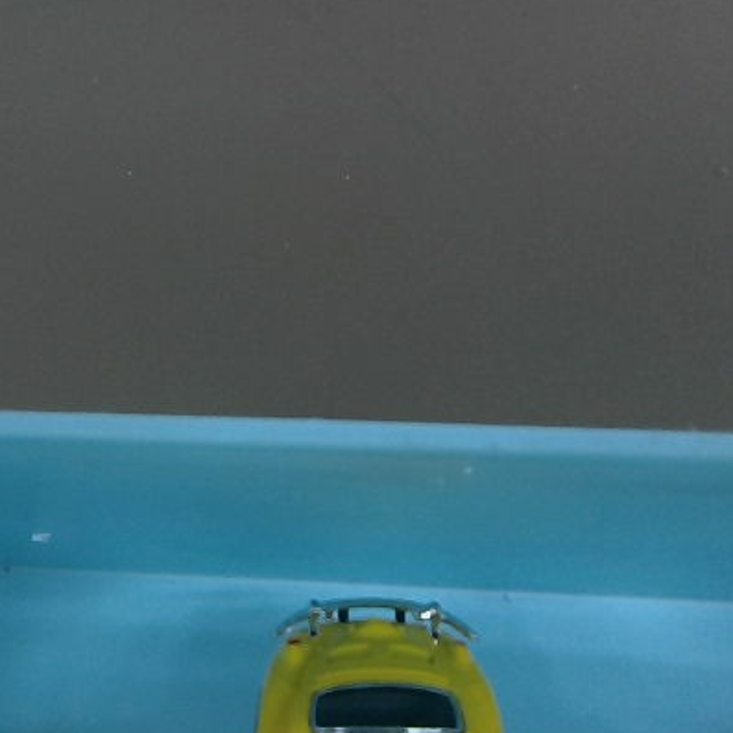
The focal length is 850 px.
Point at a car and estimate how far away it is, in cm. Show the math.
Pixel: (379, 720)
Edge pixels: (261, 706), (495, 706)
Size in the image = 495 − 261 = 234 px
Real size ≈ 4.0 cm
Depth = focal length × real size ÷ size in the image = 850 × 4.0 ÷ 234 = 14.5 cm
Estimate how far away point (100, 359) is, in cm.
25.7
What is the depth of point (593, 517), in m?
0.164
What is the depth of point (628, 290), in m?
0.249
